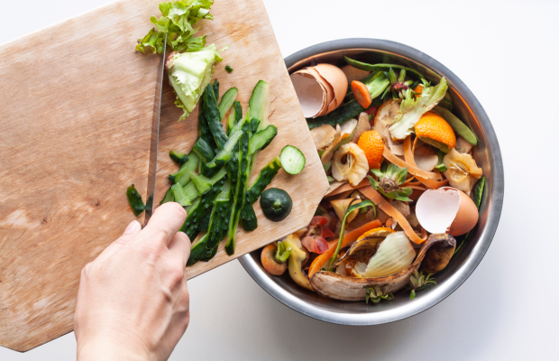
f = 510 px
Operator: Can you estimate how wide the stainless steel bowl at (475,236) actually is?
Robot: 26.7 centimeters.
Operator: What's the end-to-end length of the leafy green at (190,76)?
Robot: 6.4 centimeters.
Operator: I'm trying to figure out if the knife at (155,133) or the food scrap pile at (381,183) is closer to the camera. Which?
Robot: The knife.
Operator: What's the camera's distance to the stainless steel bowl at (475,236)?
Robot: 50.8 centimeters.
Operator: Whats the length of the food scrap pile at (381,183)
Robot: 24.4 centimeters.
